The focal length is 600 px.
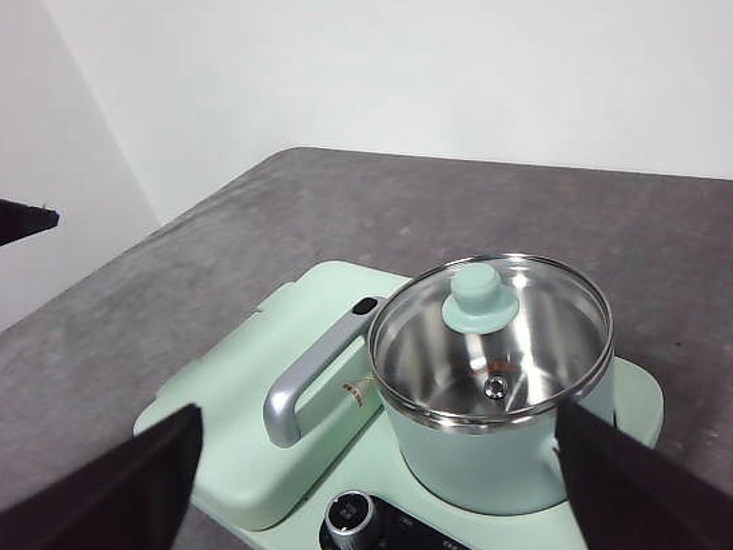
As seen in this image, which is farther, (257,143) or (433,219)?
(257,143)

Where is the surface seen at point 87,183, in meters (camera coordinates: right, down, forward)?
(-0.669, -0.220, 1.465)

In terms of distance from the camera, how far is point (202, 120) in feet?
4.191

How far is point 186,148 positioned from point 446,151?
700 mm

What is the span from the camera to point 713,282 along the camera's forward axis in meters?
0.565

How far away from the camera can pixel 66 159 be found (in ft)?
4.641

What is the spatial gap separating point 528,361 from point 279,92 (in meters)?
0.821

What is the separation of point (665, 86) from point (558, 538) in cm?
54.7

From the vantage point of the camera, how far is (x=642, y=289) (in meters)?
0.583

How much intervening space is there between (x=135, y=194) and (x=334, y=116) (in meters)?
0.745

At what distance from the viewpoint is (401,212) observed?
83.3cm

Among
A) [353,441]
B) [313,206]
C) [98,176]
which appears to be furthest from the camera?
[98,176]

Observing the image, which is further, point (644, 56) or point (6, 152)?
point (6, 152)

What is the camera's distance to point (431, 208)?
0.818 meters

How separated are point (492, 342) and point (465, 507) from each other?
0.109 m

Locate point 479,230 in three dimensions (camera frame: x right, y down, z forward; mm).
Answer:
(141, -56, 745)

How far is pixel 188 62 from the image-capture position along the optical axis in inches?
46.71

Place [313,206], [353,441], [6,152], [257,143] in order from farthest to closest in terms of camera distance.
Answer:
[6,152], [257,143], [313,206], [353,441]

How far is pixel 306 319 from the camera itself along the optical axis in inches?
21.19

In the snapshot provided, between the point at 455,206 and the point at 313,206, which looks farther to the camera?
the point at 313,206

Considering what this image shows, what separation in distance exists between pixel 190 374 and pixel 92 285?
44.8cm

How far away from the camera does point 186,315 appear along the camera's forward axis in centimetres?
76.1

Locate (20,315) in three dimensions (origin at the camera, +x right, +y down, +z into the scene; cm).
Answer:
(-81.7, 9.7, 144.7)
